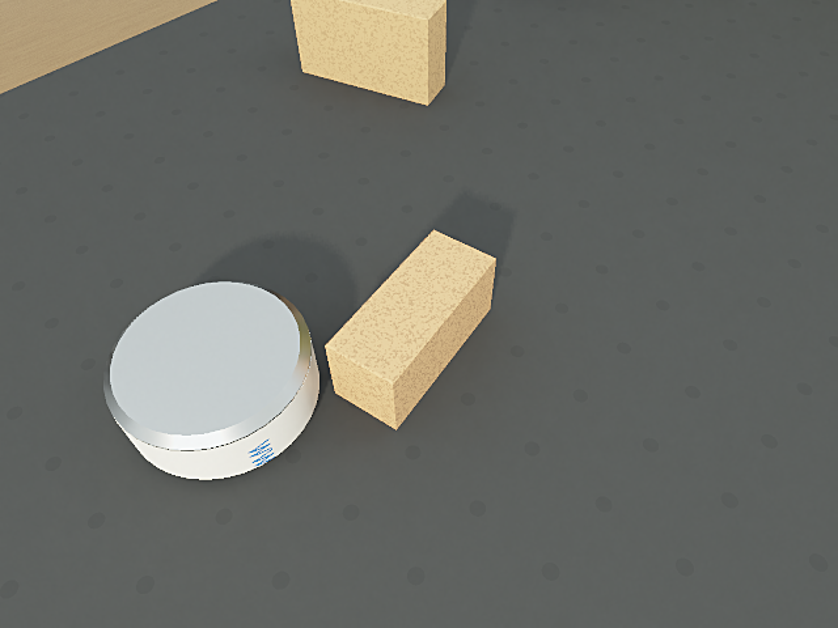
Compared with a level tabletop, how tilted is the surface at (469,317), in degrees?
Roughly 90 degrees

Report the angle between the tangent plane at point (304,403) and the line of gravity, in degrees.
Roughly 0 degrees

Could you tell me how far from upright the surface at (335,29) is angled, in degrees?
Roughly 0 degrees

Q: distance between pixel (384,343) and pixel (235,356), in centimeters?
Roughly 6.2 cm

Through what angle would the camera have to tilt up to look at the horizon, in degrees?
Roughly 51 degrees

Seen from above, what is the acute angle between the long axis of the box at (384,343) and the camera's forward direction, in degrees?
Roughly 35 degrees

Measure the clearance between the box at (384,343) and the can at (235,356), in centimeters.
Roughly 0.7 cm

